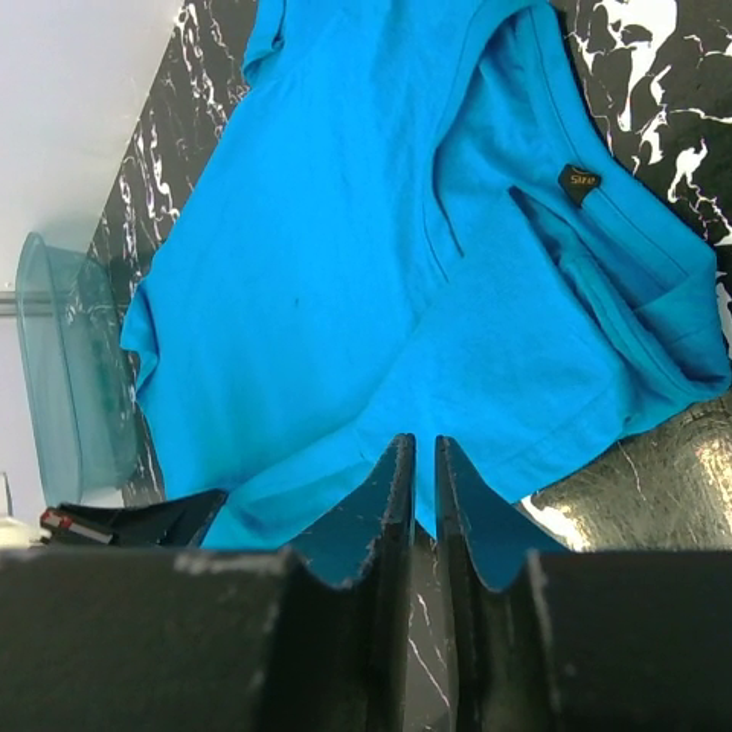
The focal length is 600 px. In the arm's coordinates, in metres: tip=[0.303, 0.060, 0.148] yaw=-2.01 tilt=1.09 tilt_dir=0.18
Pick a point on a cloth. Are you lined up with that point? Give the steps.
Cloth: at (382, 267)
Going straight down, the gripper lands at: (657, 409)
Gap right in the picture ≈ -0.178 m
Gap up in the picture ≈ 0.070 m
Picture right, in the arm's axes = (cos(yaw), sin(yaw)) = (cos(-2.01), sin(-2.01)) = (-0.425, -0.905)
Picture up, in the arm's axes = (-sin(yaw), cos(yaw)) = (0.905, -0.425)
Move = gap right × picture right + gap up × picture up = -0.178 × (-0.425, -0.905) + 0.070 × (0.905, -0.425) = (0.139, 0.131) m
Target = tip + move = (0.303, 0.060) + (0.139, 0.131) = (0.442, 0.191) m
Length of the move = √(0.139² + 0.131²) = 0.191 m
Lined up (within 0.02 m)? 0.191 ≥ 0.02, so no
